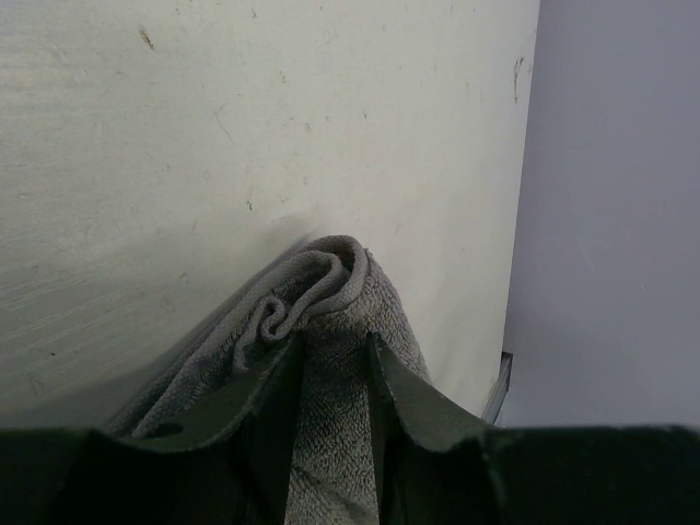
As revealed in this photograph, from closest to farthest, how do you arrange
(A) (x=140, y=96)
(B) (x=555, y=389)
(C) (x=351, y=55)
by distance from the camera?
1. (A) (x=140, y=96)
2. (C) (x=351, y=55)
3. (B) (x=555, y=389)

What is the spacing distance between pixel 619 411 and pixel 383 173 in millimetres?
661

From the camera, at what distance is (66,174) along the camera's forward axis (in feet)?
0.293

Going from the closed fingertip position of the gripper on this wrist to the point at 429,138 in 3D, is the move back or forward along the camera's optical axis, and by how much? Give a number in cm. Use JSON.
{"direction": "forward", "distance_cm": 11.6}

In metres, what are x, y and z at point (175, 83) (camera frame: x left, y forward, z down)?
(0.046, 0.108, -0.047)

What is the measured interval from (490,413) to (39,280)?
0.658m

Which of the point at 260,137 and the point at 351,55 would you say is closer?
the point at 260,137

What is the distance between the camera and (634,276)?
584mm

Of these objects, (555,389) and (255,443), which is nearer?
(255,443)

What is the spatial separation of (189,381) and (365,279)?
0.212 feet

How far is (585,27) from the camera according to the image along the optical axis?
20.18 inches

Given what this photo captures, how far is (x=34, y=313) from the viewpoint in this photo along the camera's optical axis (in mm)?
88

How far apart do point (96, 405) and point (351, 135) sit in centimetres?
13.7

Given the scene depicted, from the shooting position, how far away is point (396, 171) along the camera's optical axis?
230 millimetres

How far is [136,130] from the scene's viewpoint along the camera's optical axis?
0.101 m

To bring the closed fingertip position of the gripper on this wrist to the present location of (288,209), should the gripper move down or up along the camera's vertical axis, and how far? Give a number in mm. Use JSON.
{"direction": "up", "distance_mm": 45}

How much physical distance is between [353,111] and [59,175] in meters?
0.123

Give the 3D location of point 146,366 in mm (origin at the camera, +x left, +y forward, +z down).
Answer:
(57, 114, 27)

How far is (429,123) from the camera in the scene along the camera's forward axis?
10.23 inches

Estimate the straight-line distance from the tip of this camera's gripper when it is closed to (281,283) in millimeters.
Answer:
26

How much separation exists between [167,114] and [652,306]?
670mm

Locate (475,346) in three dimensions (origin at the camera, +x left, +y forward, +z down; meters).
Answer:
(-0.134, 0.483, 0.091)

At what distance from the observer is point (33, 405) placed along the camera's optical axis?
9.1cm

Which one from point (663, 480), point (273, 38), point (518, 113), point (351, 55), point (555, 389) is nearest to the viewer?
point (663, 480)

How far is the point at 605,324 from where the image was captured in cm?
62.7

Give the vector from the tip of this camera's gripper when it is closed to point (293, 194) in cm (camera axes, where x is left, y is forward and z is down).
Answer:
(1.5, 0.9, -5.1)

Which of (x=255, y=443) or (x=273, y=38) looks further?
(x=273, y=38)
